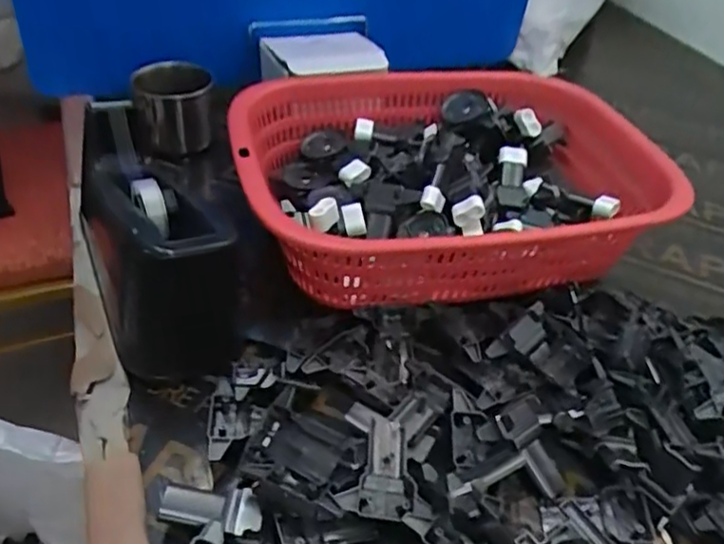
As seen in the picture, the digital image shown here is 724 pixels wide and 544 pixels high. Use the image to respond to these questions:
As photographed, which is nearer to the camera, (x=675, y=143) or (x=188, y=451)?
(x=188, y=451)

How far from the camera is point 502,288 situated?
0.488 m

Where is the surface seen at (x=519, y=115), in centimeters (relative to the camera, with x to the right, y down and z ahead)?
(13.8, -13.7, 56.6)

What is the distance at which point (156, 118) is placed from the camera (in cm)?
67.0

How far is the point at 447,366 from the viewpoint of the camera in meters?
0.456

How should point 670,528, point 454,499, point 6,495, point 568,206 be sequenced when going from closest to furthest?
point 454,499 < point 670,528 < point 568,206 < point 6,495

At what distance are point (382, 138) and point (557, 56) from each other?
15.27 inches

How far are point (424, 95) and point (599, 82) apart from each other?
0.329 meters

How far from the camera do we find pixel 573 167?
59.6 cm

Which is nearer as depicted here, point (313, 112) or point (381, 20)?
point (313, 112)

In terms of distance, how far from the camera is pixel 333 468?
35.8 cm

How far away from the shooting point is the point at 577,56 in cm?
87.3

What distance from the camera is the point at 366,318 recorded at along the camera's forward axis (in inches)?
18.30

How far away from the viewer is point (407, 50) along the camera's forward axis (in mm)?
859

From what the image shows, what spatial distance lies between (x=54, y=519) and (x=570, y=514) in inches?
20.11

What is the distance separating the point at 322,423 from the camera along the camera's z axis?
0.419m

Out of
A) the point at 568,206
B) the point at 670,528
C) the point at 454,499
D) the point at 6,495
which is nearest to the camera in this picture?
the point at 454,499

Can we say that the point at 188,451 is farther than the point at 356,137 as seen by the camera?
No

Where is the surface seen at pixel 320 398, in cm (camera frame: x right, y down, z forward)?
(-2.7, 8.3, 42.7)

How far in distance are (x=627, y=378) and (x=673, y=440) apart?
4.9cm

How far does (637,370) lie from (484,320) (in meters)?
0.108

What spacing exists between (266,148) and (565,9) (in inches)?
19.57

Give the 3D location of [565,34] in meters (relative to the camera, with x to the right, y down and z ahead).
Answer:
(0.267, -0.311, 0.848)
